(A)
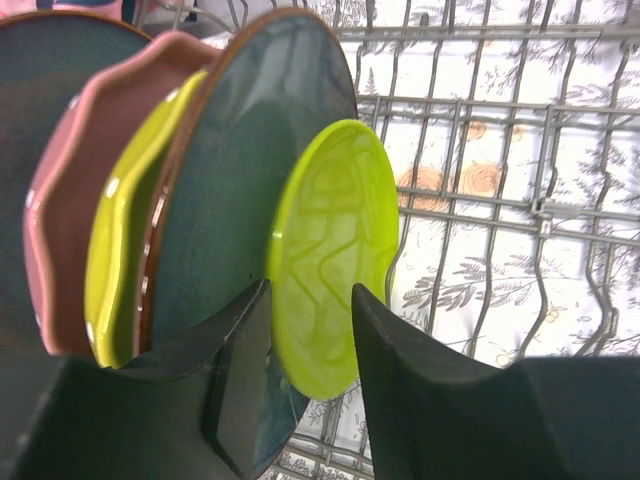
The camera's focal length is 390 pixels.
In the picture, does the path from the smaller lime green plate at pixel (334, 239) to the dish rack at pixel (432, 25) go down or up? Up.
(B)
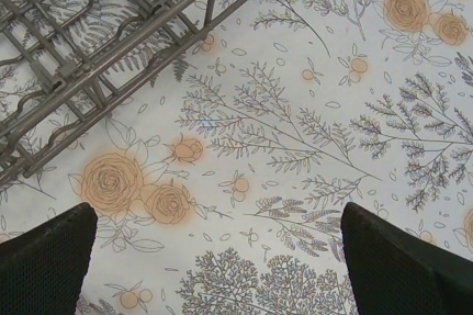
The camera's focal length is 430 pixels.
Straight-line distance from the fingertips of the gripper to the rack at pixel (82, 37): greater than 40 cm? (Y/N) N.
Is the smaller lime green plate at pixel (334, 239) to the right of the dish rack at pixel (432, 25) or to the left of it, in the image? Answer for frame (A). Left.
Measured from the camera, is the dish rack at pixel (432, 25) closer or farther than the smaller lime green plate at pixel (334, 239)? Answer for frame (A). Farther.
